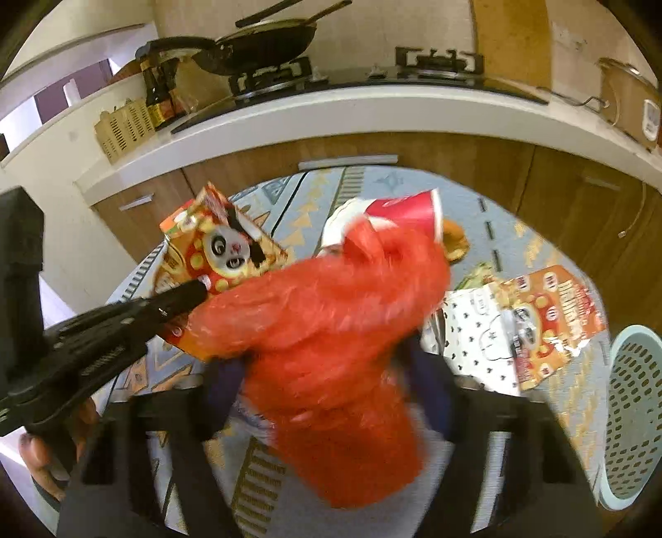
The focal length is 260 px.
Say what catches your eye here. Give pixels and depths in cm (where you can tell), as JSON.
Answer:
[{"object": "pale blue perforated bin", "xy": [633, 414]}, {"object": "crumpled red plastic bag", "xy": [331, 330], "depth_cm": 8.2}, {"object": "white patterned carton", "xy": [480, 335], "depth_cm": 13.6}]

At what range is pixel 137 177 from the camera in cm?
38.0

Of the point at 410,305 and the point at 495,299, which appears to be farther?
the point at 495,299

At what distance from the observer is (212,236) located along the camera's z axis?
0.526 feet

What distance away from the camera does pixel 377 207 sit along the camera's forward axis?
0.17 metres

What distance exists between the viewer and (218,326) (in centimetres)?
8.4

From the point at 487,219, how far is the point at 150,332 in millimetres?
294

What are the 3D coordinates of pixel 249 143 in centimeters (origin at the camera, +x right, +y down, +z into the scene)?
(-11.6, -18.2, 32.4)

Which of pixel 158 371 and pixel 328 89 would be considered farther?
pixel 328 89

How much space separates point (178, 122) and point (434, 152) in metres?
0.66

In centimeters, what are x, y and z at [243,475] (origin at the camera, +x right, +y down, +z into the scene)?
(-5.9, 14.1, 12.5)

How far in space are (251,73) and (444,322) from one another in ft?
1.95

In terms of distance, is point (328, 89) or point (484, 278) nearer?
point (484, 278)

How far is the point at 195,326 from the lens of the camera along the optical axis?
0.09 metres

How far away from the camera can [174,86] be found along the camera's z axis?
55.0 cm

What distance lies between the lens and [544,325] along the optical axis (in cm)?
13.7

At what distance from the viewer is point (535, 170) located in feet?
0.94

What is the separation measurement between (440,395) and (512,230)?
0.22 m
